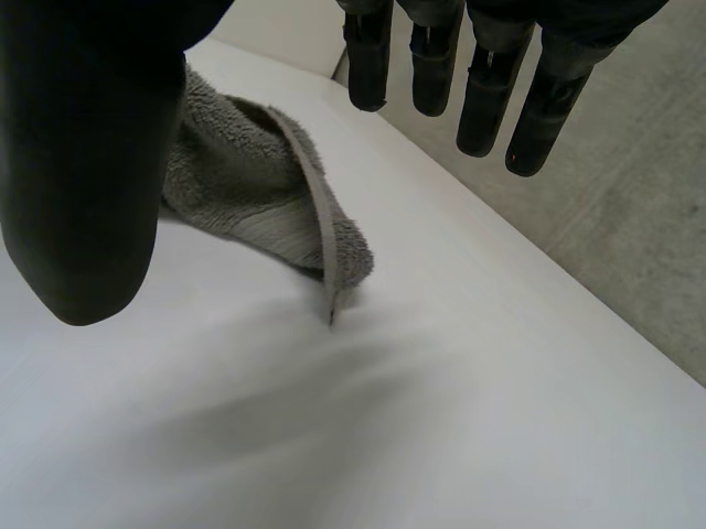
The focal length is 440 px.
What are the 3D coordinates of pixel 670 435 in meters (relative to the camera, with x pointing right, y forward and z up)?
(0.281, 0.377, -0.154)

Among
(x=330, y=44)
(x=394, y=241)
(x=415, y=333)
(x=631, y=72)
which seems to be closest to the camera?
(x=415, y=333)

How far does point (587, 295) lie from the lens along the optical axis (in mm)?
571

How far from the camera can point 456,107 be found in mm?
723

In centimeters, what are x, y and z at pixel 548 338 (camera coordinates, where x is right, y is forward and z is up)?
(18.9, 40.9, -7.4)

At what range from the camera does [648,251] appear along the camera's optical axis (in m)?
0.544

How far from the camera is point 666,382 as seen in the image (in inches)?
18.31

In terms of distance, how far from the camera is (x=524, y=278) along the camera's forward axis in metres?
0.507

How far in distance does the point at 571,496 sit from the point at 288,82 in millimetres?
669

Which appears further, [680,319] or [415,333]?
[680,319]

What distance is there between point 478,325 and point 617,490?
0.144 metres

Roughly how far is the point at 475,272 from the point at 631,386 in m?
0.183

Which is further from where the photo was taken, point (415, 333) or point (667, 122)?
point (667, 122)

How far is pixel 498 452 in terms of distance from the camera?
26.3cm

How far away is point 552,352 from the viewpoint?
1.288 ft

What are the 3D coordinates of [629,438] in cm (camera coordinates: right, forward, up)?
(22.3, 34.3, -14.1)

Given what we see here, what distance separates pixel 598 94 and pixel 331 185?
0.399m

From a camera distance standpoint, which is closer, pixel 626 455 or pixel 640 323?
pixel 626 455

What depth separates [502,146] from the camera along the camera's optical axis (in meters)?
0.671

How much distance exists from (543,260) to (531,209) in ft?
0.288

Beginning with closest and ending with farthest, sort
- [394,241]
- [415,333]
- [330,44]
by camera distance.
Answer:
1. [415,333]
2. [394,241]
3. [330,44]

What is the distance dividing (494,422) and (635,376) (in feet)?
0.843

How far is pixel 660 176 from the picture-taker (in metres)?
0.531
